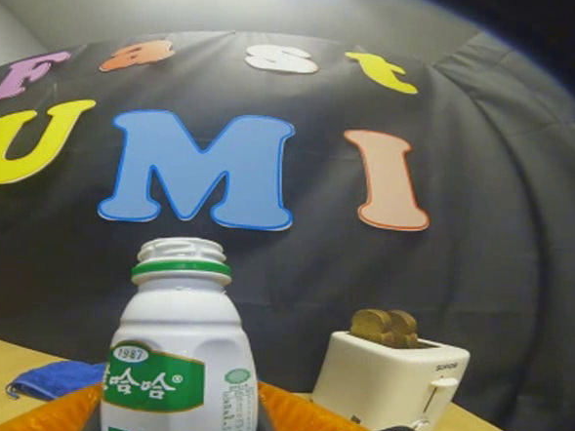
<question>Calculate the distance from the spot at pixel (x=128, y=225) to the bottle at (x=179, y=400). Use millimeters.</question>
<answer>467</answer>
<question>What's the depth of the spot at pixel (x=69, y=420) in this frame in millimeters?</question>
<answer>57</answer>
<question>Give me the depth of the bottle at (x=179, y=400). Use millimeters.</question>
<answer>69</answer>
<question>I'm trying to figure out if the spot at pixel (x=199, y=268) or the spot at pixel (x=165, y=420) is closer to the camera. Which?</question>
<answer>spot at pixel (x=165, y=420)</answer>
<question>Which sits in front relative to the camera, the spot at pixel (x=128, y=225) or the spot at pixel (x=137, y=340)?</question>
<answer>spot at pixel (x=137, y=340)</answer>
